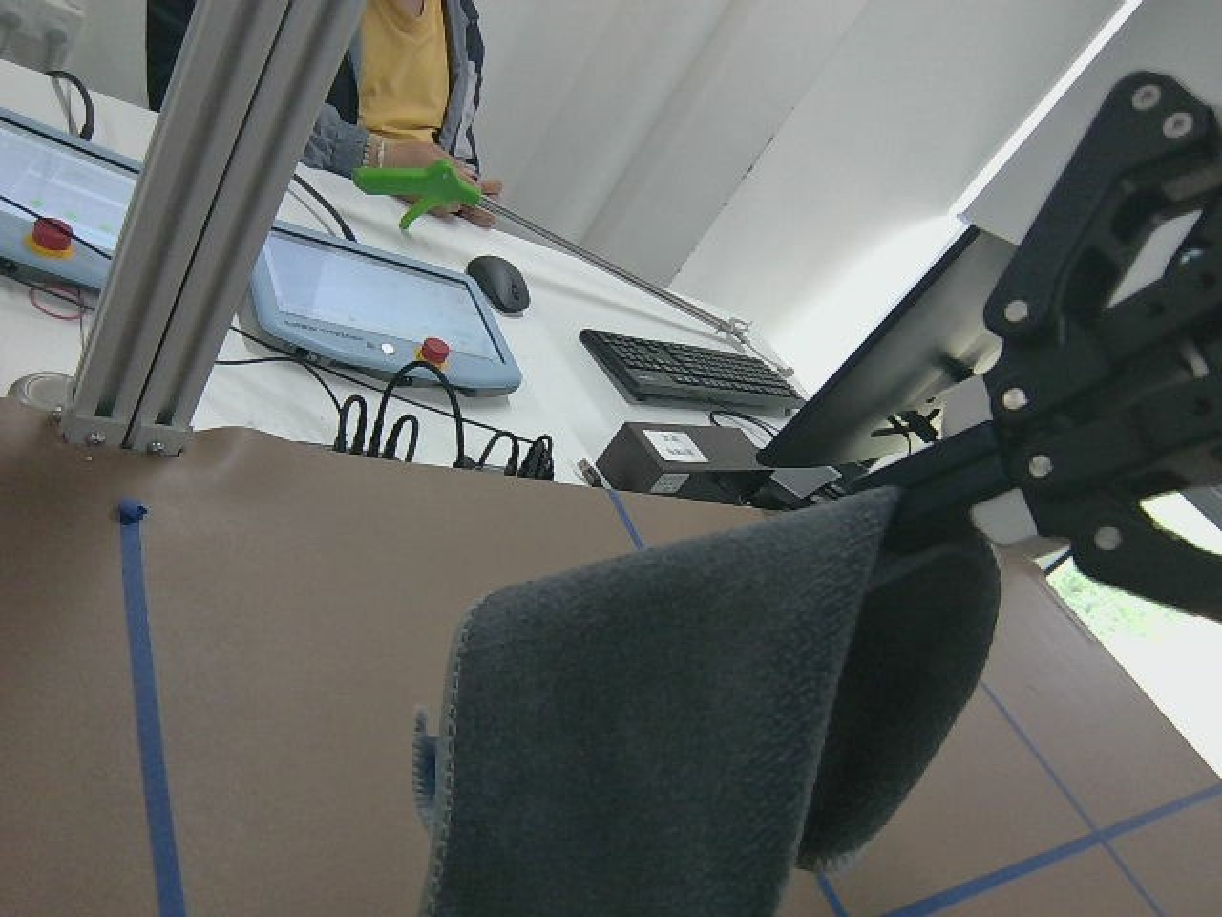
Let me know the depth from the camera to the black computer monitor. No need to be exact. The black computer monitor has a depth from the camera of 94 cm.
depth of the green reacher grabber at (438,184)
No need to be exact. The z-distance from the camera to the green reacher grabber at (438,184) is 117 cm.
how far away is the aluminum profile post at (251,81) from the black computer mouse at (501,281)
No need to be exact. The segment joining the black computer mouse at (501,281) and the aluminum profile post at (251,81) has a length of 78 cm.
